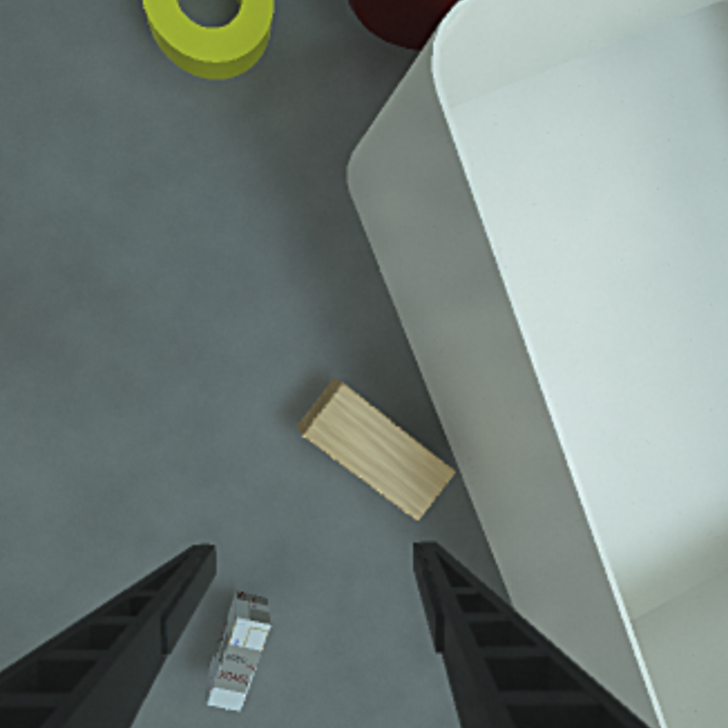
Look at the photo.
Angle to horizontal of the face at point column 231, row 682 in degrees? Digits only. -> 1
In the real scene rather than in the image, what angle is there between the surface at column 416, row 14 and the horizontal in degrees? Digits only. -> 90
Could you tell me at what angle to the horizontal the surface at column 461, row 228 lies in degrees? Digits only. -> 90
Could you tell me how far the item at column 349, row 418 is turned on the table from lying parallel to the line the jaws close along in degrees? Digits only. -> 40
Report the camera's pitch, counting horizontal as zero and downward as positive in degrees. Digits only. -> 76
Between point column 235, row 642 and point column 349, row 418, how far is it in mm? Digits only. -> 133
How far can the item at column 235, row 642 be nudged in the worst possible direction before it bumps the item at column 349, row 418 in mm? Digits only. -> 91
